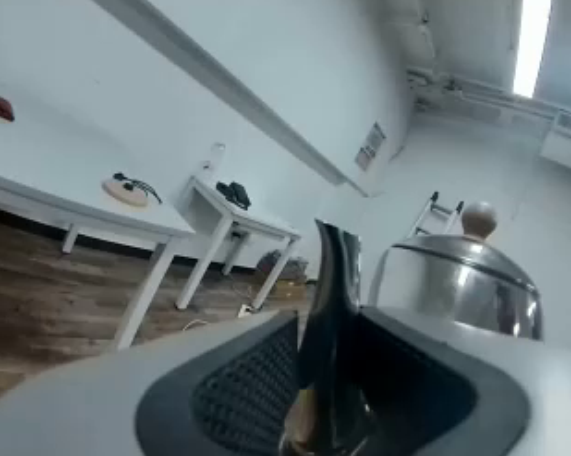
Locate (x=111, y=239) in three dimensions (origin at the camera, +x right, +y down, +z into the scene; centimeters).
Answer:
(-120.5, 10.5, 185.7)

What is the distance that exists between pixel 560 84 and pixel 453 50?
1.24 m

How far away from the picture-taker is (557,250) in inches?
93.66

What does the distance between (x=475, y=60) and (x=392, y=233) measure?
7.964 ft

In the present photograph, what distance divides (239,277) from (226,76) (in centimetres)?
185.7

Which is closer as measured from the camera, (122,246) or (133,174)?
(133,174)

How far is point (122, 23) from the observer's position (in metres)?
1.19

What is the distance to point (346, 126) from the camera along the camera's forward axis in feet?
8.78

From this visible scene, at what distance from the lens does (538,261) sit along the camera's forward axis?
2501 millimetres

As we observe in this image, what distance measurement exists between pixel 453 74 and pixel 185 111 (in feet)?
9.16

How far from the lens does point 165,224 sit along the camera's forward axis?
0.88 metres

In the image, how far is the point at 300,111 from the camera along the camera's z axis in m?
2.18

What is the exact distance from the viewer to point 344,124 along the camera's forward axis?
2.65 m

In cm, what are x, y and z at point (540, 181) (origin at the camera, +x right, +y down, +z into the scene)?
(313.4, -46.5, 255.6)

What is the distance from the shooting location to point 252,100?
200.7cm

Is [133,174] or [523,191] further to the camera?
[523,191]

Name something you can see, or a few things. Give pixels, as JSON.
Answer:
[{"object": "spout", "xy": [326, 331]}]

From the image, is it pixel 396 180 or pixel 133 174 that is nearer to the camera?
pixel 133 174
